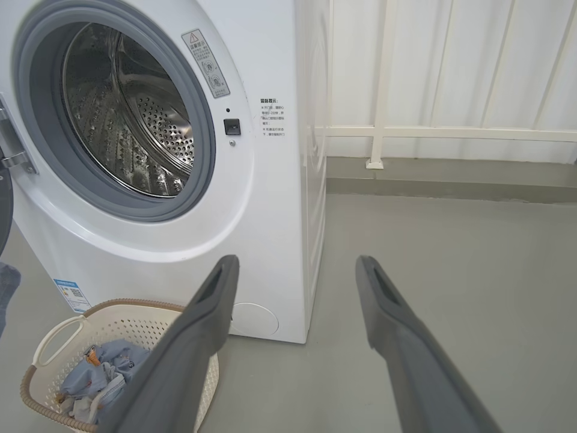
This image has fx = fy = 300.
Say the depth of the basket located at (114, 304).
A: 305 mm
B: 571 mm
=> B
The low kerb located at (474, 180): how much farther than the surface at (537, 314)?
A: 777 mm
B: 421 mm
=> B
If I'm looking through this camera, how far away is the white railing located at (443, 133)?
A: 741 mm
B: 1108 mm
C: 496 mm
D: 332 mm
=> B
